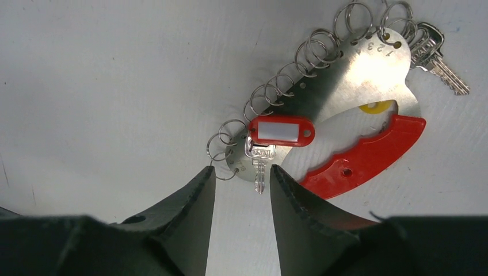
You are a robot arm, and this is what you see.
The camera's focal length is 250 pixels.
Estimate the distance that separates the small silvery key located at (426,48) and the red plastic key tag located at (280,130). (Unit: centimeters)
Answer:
The real-world distance between the small silvery key located at (426,48) and the red plastic key tag located at (280,130) is approximately 10.3 centimeters.
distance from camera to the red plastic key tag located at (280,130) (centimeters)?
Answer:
In this image, the depth of the red plastic key tag located at (280,130) is roughly 18.5 centimeters.
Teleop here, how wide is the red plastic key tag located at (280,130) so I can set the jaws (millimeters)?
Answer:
The red plastic key tag located at (280,130) is roughly 22 millimeters across.
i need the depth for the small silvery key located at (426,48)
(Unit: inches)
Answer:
The range from the camera to the small silvery key located at (426,48) is 5.9 inches.
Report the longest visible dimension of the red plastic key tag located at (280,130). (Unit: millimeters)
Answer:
The span of the red plastic key tag located at (280,130) along its longest direction is 49 millimeters.
